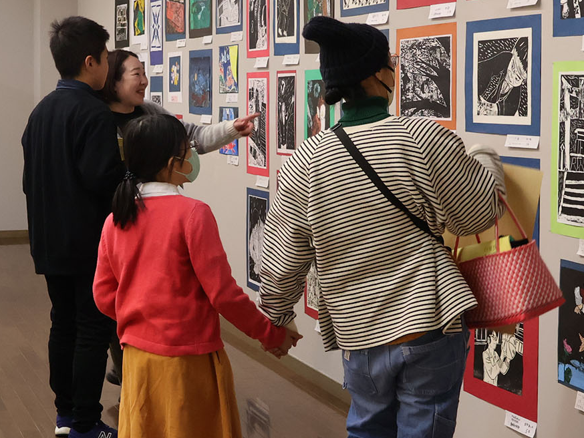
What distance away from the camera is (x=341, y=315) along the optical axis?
3.20m

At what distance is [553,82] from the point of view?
4.00m

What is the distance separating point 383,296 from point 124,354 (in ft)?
2.47

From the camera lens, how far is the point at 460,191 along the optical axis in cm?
303

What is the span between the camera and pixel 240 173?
7.38 m

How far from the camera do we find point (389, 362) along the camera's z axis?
3.14 metres

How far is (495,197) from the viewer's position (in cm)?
310

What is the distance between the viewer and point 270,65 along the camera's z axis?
6670 mm

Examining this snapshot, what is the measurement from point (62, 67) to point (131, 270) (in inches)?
64.8

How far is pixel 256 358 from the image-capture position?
6.97m

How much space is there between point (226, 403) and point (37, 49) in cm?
967

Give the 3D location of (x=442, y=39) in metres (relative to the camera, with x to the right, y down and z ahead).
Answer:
(0.63, -0.75, 4.75)

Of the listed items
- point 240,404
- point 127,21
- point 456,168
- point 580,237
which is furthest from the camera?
point 127,21

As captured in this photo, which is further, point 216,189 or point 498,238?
point 216,189

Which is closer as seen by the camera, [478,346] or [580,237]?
[580,237]

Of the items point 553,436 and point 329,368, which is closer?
point 553,436

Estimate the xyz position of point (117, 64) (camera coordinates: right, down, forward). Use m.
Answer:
(-0.73, -0.65, 4.72)

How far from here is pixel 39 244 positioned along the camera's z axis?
15.2ft

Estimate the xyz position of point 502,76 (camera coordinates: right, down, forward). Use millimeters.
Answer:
(795, -541, 4308)

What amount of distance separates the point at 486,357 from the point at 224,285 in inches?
68.2

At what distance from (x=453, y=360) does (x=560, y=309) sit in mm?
1010

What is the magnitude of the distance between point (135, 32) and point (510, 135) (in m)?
5.97

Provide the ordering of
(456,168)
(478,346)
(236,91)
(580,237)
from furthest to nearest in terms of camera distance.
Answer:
(236,91), (478,346), (580,237), (456,168)
